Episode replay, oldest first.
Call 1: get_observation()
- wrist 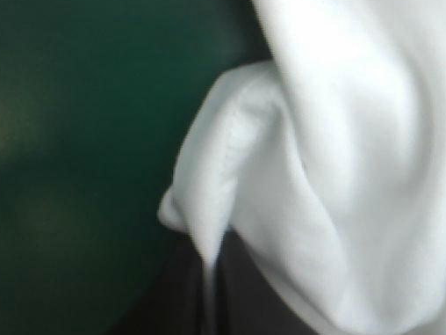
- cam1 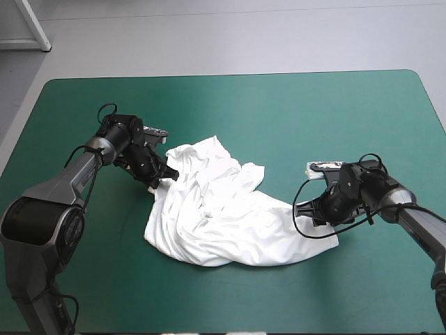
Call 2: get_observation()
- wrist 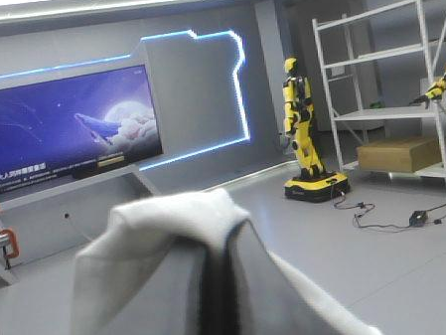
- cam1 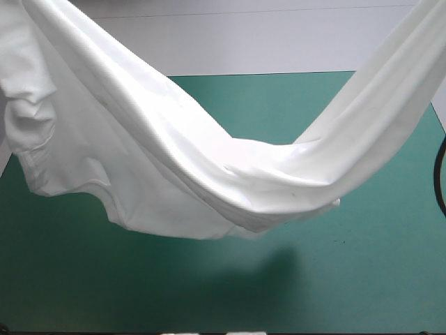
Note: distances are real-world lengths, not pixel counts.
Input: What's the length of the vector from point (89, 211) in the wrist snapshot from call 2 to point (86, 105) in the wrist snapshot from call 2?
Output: About 854 millimeters.
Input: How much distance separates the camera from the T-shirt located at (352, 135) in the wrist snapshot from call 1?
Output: The T-shirt located at (352, 135) in the wrist snapshot from call 1 sits about 111 millimeters away.
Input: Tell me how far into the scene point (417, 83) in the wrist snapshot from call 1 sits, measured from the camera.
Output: Maybe 109 millimeters.
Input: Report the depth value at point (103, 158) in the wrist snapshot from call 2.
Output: 3651 millimeters or so.
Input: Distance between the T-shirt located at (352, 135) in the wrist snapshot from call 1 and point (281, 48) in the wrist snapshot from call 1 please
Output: Straight line: 29 millimeters.
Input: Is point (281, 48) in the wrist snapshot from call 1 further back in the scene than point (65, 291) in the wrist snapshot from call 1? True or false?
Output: False.
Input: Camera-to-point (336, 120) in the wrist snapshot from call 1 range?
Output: 109 millimeters, roughly.
